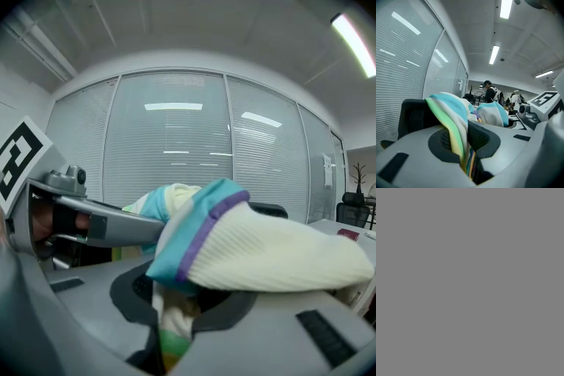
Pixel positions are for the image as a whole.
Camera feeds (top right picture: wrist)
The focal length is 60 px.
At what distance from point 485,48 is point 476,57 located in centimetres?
78.9

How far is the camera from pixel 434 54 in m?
0.633

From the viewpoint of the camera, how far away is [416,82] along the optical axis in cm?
47.9

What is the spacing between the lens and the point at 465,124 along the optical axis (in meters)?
0.094

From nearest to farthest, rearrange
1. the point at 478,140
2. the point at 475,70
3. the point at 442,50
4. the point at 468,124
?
the point at 478,140 → the point at 468,124 → the point at 442,50 → the point at 475,70

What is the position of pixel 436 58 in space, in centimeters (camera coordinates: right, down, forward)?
(-52.0, -58.4, 70.5)

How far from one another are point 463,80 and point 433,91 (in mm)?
1845

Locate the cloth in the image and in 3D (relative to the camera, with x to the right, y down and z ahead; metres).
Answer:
(450, 110), at (-0.034, 0.028, 0.091)

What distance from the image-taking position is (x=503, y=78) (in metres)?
3.240

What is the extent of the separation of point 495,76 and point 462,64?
7.626 feet

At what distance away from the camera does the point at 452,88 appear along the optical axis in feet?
5.086

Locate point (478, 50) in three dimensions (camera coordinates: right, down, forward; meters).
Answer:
(0.460, -2.023, 2.193)

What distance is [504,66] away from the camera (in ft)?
10.150

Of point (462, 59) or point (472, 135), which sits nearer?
point (472, 135)

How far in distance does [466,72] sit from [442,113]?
9.541 ft

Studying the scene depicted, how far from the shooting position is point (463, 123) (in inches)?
3.67

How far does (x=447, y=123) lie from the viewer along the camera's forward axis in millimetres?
79

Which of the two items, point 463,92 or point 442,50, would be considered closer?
point 442,50
